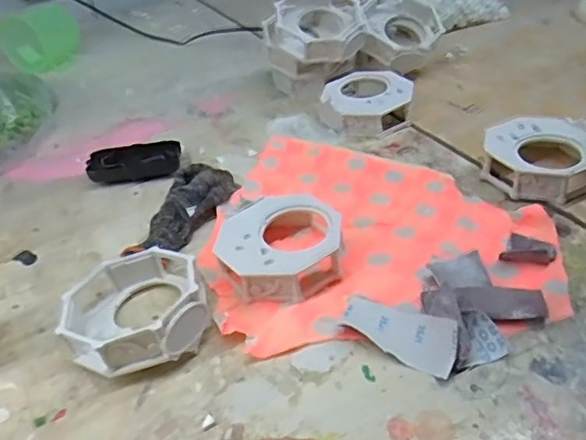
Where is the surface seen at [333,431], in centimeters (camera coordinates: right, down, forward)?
(2.9, 15.1, 41.2)

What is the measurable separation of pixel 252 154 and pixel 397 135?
0.182 metres

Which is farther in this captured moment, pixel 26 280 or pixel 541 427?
pixel 26 280

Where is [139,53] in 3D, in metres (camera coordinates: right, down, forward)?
(-0.269, -0.292, 1.014)

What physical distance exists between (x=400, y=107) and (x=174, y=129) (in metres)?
0.297

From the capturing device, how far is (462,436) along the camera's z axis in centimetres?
40.1

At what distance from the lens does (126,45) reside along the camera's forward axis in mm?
1046

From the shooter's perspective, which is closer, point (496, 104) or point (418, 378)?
point (418, 378)

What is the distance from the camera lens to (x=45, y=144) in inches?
30.58

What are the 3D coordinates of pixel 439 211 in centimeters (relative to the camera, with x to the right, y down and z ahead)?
(15.0, -0.9, 58.9)

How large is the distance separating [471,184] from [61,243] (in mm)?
446

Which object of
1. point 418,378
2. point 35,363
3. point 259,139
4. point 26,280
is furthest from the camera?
point 259,139

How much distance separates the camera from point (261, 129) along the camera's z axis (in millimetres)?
770

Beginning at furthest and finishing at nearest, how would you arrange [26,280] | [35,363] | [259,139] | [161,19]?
[161,19], [259,139], [26,280], [35,363]

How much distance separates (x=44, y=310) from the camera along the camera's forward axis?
21.04 inches

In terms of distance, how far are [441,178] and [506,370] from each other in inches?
9.69

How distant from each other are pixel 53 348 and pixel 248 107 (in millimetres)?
445

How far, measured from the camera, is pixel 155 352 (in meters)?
0.453

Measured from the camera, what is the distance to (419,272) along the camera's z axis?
0.515 meters

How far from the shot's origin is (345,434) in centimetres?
40.9

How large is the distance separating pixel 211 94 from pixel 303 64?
0.162 m

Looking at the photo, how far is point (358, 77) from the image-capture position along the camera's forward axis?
78.3cm

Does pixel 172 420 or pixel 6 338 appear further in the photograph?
pixel 6 338
